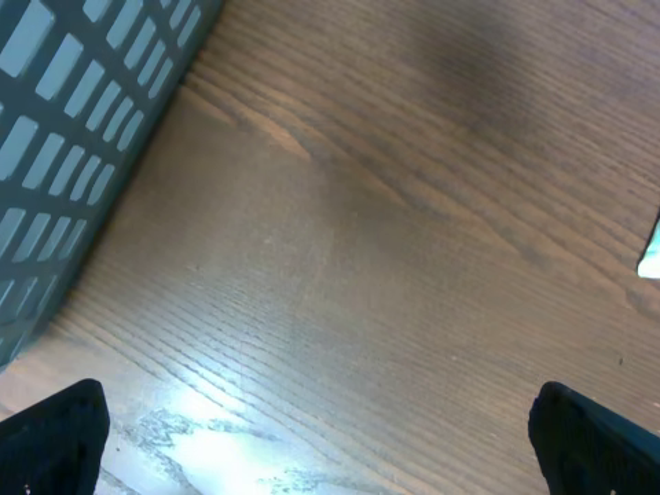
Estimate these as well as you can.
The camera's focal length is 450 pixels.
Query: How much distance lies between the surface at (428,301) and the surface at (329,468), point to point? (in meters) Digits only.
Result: 0.133
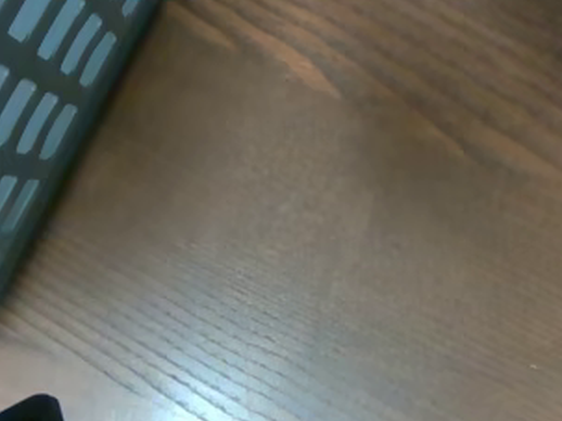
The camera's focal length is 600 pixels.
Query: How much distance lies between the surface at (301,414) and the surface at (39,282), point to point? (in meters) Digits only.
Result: 0.149
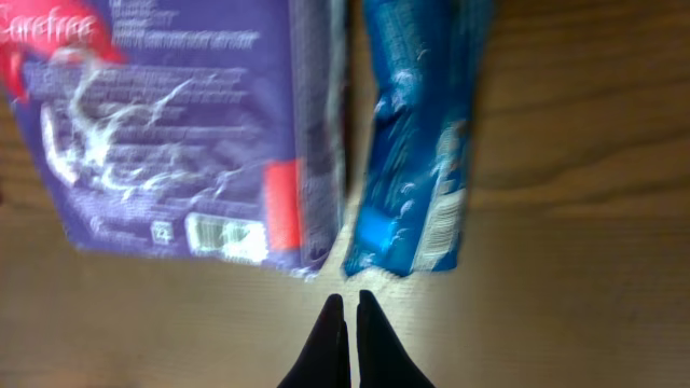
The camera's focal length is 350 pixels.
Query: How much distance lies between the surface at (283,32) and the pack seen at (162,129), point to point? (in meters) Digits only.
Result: 0.056
